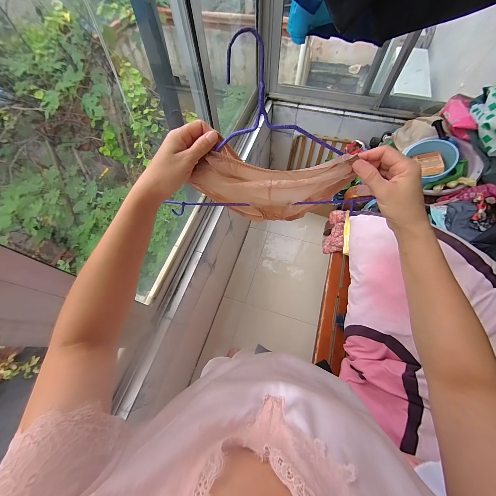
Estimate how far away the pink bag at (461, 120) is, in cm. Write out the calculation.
Opposite edges: (459, 94), (459, 139)
Physical span ≈ 22.9 cm
Span in the image = 139 − 94 = 45 px
Focal length ≈ 210 px
Depth = focal length × physical span / span in the image = 210 × 22.9 / 45 = 106.9 cm
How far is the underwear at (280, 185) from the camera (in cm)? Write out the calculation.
Opposite edges: (192, 172), (349, 184)
Physical span ≈ 27.8 cm
Span in the image = √((349 − 192)² + (184 − 172)²) = 157 px
Depth = focal length × physical span / span in the image = 210 × 27.8 / 157 = 37.2 cm
